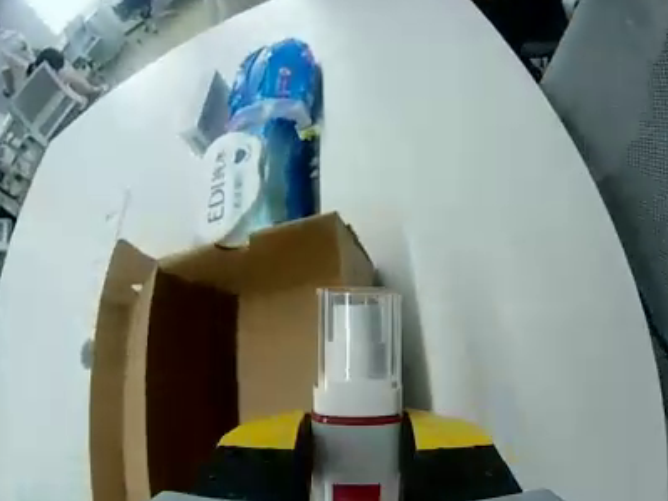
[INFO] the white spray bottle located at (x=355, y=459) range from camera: 9.5 cm
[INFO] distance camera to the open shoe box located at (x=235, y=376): 28.9 cm
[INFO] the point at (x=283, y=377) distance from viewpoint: 27.4 cm
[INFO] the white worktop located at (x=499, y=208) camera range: 27.4 cm
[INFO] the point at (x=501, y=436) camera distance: 20.3 cm
